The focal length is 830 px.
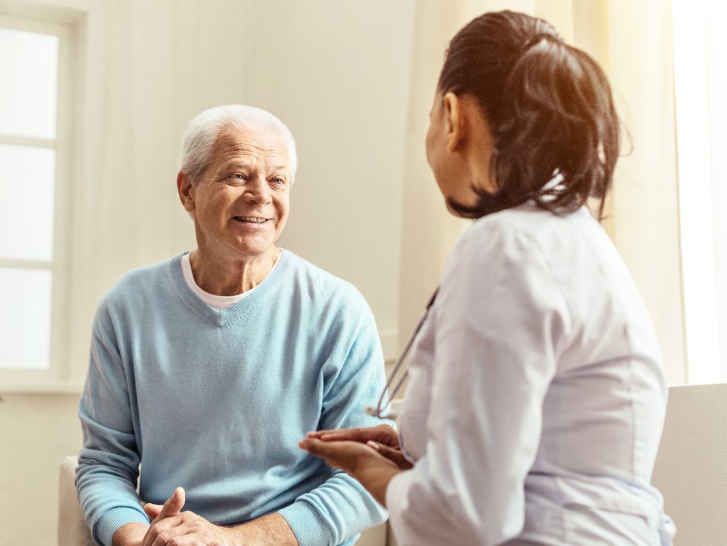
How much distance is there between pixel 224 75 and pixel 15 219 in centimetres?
111

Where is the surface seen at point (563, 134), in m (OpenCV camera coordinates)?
(0.21, -0.15, 0.87)

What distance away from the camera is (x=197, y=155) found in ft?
5.82

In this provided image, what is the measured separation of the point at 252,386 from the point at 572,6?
1.12 metres

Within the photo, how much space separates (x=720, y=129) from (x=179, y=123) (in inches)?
101

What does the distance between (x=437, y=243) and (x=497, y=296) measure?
1643 mm

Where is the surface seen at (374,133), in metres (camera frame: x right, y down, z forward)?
(0.04, -0.52, 3.09)

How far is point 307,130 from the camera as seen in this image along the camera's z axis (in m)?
3.54

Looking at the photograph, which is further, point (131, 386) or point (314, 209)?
point (314, 209)

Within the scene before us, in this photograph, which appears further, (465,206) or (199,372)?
(199,372)

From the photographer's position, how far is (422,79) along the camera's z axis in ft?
8.07

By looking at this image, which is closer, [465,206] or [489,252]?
[489,252]

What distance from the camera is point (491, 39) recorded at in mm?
905

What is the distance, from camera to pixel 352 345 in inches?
66.4

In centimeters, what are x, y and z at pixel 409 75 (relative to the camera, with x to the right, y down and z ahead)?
(16, -68, 284)

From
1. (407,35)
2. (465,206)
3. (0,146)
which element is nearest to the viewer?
(465,206)

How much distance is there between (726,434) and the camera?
4.19 feet

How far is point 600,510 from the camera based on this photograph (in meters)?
0.77

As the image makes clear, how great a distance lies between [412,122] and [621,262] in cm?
166

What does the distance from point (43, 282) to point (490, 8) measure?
2.20 meters

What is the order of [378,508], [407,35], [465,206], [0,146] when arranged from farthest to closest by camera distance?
[0,146] > [407,35] > [378,508] > [465,206]

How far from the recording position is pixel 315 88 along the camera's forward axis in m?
3.48

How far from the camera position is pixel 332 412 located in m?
1.66
